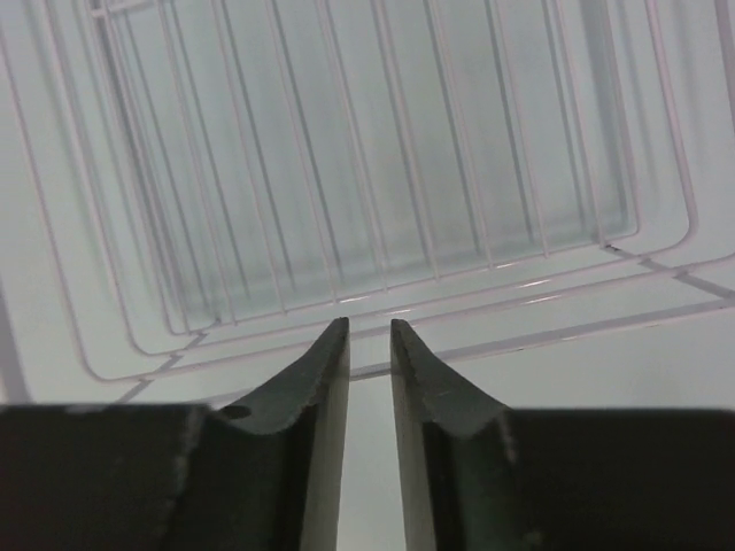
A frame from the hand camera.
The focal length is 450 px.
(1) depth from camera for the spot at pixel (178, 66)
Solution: The camera is 10.3 in from the spot at pixel (178, 66).
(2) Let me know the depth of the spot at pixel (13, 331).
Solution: Close to 11.9 in.
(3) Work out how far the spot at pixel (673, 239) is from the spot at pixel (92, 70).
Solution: Roughly 13.8 in in a straight line.
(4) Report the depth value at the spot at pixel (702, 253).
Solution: Its depth is about 9.5 in.
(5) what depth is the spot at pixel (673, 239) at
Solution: 9.5 in from the camera.
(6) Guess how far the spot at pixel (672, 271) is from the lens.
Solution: It's 9.6 in away.
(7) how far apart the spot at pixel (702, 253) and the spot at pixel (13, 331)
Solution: Just about 17.0 in.
